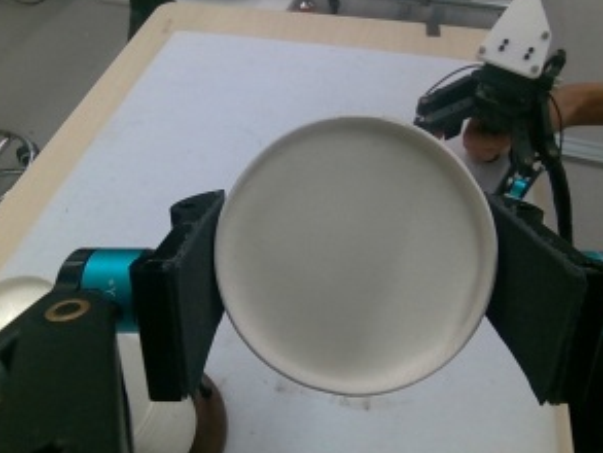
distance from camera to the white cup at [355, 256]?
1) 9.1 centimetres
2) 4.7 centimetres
1)

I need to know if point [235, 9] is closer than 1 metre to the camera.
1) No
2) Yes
2)

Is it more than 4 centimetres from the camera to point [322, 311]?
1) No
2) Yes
2)

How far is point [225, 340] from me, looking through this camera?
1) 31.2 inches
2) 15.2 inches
2)

